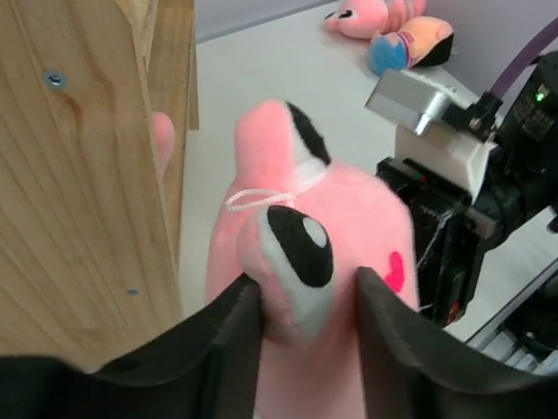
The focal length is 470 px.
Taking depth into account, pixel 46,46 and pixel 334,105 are sixty-nine centimetres apart.
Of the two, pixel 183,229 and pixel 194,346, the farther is pixel 183,229.
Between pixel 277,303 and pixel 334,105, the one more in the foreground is pixel 277,303.
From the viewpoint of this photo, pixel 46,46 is twenty centimetres away.
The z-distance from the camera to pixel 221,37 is ninety-two centimetres.
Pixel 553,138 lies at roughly twenty-six centimetres from the camera.
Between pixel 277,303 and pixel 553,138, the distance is twenty-two centimetres.
